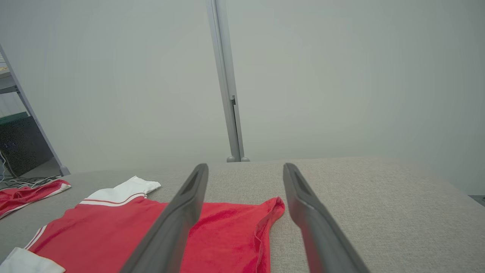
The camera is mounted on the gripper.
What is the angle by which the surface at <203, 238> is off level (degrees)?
Roughly 8°
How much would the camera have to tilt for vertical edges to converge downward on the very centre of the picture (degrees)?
Roughly 72°
